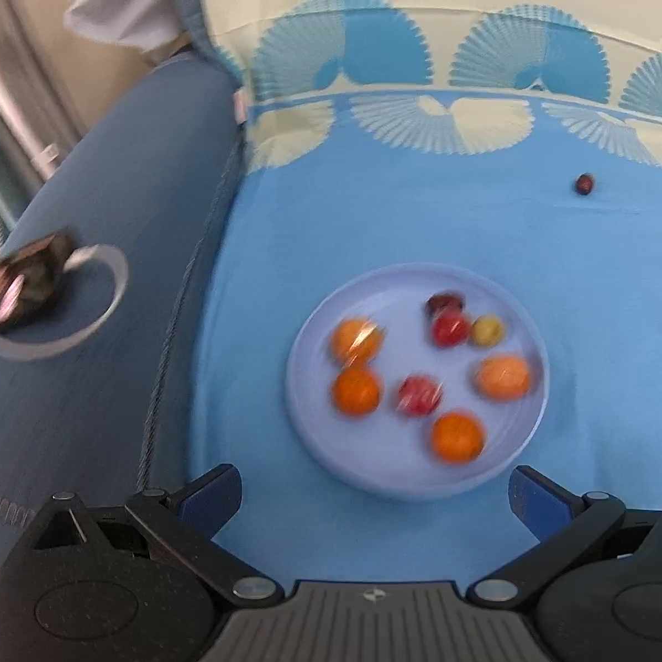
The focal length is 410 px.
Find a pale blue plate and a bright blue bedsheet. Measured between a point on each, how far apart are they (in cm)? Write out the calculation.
Pale blue plate: pixel (382, 452), depth ≈ 29.2 cm
Bright blue bedsheet: pixel (655, 380), depth ≈ 29.9 cm
Offset in the image plane ≈ 24.4 cm
Depth offset = 29.9 − 29.2 = 0.7 cm
Distance = √(offset in the image plane² + depth offset²) = √(24.4² + 0.7²) = 24.4 cm
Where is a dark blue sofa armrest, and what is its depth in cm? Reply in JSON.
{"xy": [93, 420], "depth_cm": 21.7}
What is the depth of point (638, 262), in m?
0.363
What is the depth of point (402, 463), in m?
0.287
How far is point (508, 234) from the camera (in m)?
0.395
